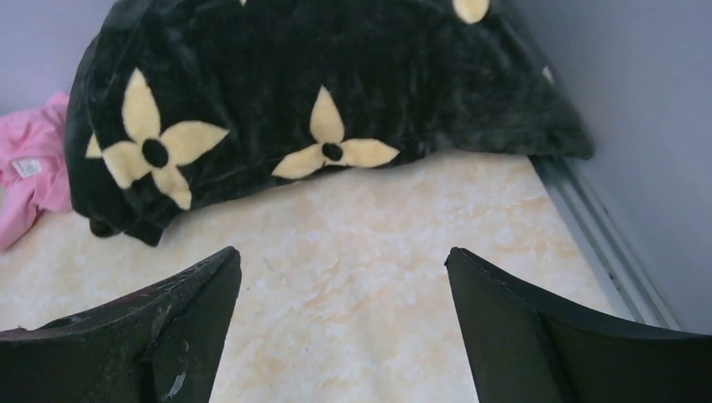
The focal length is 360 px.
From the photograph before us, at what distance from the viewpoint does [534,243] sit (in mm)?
441

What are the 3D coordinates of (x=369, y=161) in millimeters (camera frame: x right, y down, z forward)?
(16, -53, 458)

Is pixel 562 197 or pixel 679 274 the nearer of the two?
pixel 679 274

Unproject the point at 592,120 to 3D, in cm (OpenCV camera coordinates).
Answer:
(30.0, -10.6, 45.6)

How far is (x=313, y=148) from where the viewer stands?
452 millimetres

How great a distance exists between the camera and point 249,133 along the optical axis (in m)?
0.414

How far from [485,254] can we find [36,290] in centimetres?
61.0

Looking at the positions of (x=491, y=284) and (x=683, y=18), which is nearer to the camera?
(x=491, y=284)

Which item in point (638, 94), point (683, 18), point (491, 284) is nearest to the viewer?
point (491, 284)

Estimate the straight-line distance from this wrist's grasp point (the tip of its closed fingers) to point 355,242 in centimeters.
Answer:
32.4

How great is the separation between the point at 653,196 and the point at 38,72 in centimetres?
91.4

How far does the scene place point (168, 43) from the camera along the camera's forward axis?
0.391 meters

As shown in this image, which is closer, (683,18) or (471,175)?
(683,18)

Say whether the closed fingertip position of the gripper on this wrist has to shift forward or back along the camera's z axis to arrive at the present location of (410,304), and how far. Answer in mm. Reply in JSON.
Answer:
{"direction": "forward", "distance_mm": 278}

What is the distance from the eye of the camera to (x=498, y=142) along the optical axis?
1.479ft

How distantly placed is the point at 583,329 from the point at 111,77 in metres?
0.487

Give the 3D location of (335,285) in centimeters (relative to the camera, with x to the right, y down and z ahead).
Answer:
(-2.6, 10.1, 44.9)

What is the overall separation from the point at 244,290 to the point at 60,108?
0.445 metres

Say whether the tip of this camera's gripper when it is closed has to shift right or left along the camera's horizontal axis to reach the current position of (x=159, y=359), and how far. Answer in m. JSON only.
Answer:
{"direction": "left", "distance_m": 0.042}

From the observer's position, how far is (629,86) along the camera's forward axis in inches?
15.22

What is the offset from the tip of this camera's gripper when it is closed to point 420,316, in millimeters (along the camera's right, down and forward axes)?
(78, 110, 271)

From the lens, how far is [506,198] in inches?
18.62

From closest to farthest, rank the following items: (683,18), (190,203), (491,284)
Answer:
1. (491,284)
2. (683,18)
3. (190,203)

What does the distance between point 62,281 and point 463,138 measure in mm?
577

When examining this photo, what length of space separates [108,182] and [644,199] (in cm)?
61.3

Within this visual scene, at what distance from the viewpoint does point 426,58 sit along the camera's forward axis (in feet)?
1.270

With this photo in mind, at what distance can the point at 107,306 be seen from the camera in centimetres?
8.7
